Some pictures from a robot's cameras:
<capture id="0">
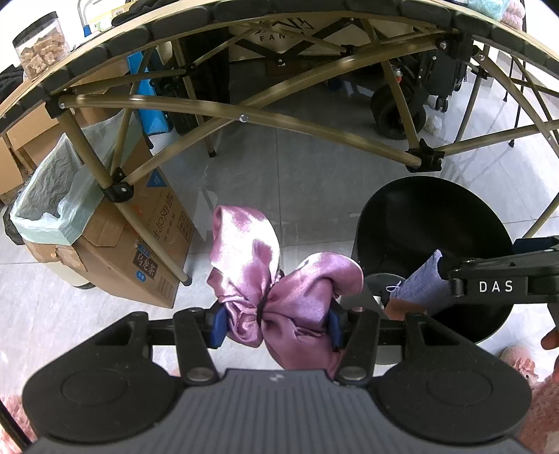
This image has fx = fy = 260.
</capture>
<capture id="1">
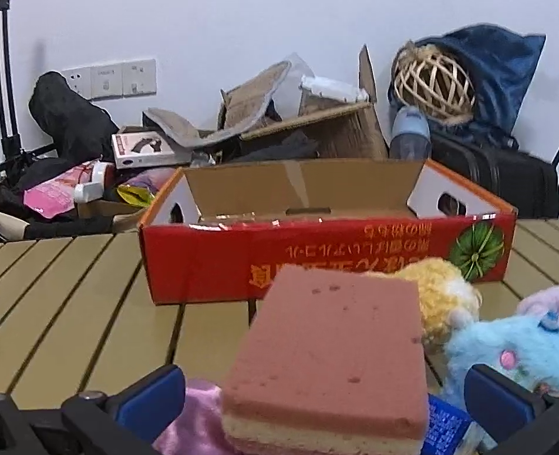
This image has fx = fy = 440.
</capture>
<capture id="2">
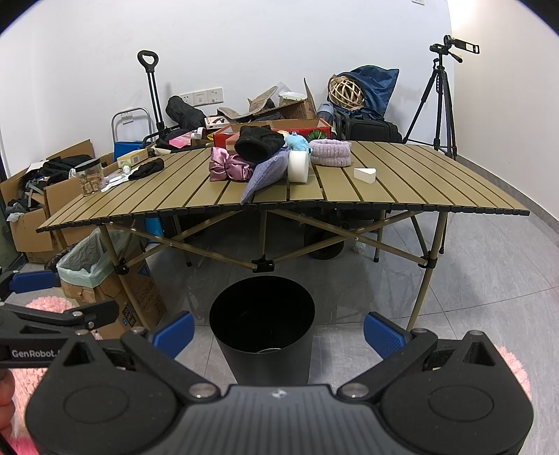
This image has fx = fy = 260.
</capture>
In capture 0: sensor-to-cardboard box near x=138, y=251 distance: 41.0 centimetres
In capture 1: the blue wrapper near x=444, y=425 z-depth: 16.3 centimetres
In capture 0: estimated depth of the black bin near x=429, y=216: 34.7 centimetres
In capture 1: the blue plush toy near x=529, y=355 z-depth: 16.7 centimetres
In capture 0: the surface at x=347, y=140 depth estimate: 24.0 centimetres
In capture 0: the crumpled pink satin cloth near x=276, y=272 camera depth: 13.0 centimetres
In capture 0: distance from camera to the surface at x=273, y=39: 56.5 centimetres
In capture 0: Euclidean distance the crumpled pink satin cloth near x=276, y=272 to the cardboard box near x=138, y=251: 36.9 centimetres
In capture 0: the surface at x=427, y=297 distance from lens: 38.5 centimetres
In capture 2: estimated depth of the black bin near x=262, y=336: 69.2 centimetres
